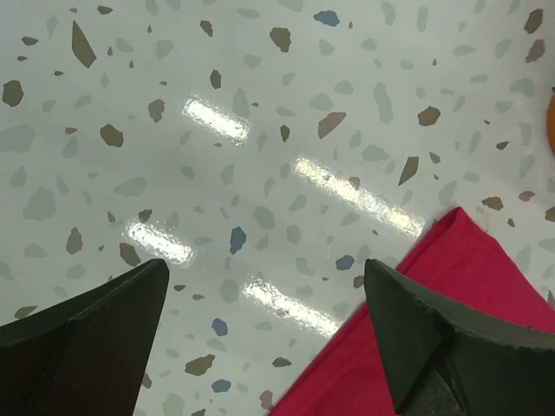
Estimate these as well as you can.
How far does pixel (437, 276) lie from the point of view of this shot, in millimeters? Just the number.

281

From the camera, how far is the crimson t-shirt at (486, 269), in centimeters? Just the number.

28.2

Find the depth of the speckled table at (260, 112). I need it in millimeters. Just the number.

259

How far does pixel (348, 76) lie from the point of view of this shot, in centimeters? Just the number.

26.0

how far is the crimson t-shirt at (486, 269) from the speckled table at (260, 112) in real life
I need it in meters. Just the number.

0.227

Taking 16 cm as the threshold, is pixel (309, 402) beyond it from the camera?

Yes.

